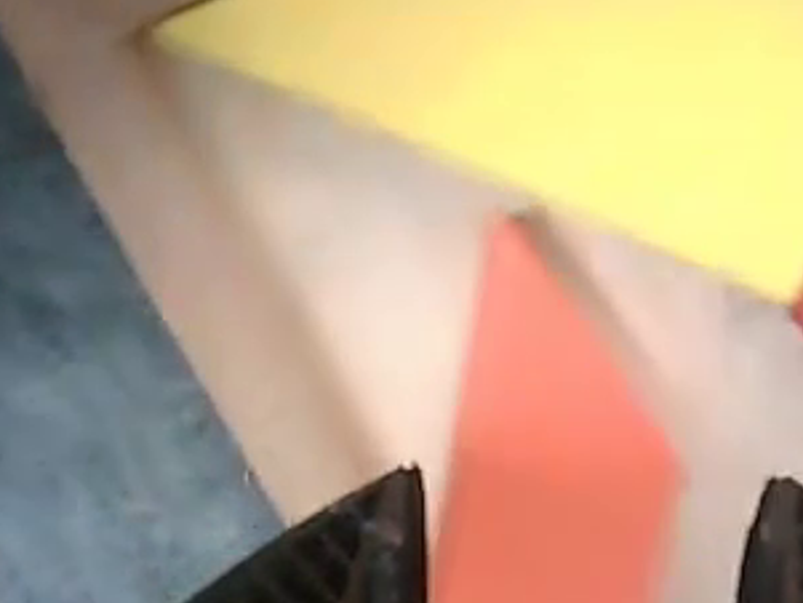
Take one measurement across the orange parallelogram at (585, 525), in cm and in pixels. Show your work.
Real size ≈ 2.8 cm
Edges: (445, 504), (672, 539)
Size in pixels = √((672 - 445)² + (539 - 504)²) = 230 px
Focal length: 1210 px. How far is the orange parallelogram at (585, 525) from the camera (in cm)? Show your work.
Depth = focal length × real size / size in pixels = 1210 × 2.8 / 230 = 14.7 cm
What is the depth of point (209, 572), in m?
0.16
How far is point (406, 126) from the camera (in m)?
0.12
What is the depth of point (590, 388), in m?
0.14
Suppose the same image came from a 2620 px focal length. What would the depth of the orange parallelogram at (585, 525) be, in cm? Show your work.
Depth = focal length × real size / size in pixels = 2620 × 2.8 / 230 = 31.9 cm
